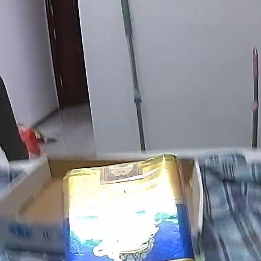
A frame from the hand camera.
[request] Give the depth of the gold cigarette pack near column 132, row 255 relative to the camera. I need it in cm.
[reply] Approximately 10.9cm
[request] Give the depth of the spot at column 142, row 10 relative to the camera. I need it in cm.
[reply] Approximately 138.4cm
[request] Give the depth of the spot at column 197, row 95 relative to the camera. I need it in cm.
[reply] Approximately 146.4cm
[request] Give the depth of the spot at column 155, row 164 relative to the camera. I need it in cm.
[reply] Approximately 13.8cm
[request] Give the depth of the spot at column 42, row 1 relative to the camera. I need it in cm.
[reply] Approximately 390.7cm
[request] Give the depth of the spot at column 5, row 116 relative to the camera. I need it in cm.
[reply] Approximately 117.4cm
